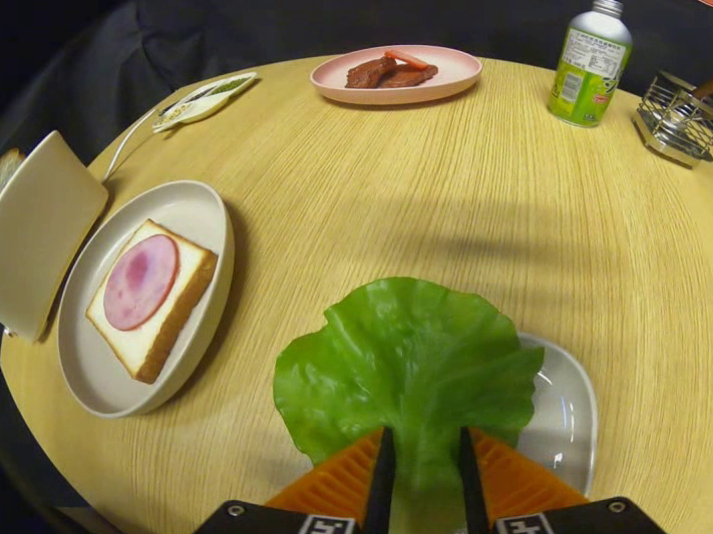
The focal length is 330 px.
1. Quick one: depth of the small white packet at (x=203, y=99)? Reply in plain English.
The z-distance from the camera to the small white packet at (x=203, y=99) is 42.3 centimeters.
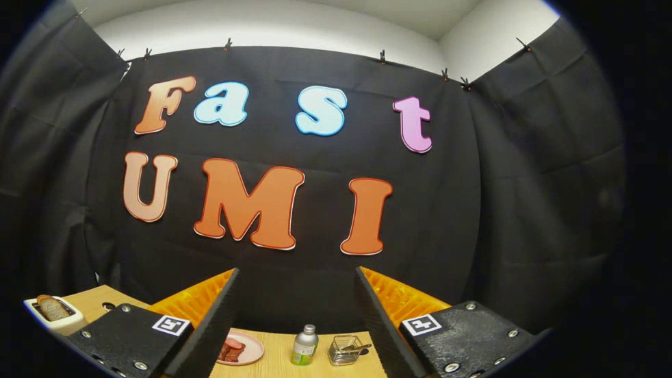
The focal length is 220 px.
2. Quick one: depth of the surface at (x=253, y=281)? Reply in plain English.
The z-distance from the camera to the surface at (x=253, y=281) is 67.4 centimeters.
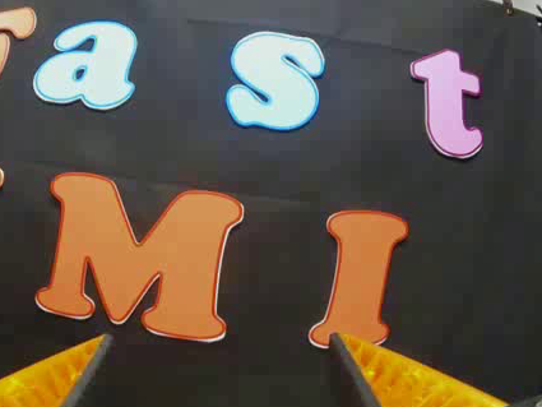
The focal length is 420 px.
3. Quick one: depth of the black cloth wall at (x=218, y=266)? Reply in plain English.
The z-distance from the camera to the black cloth wall at (x=218, y=266) is 73.9 centimeters.
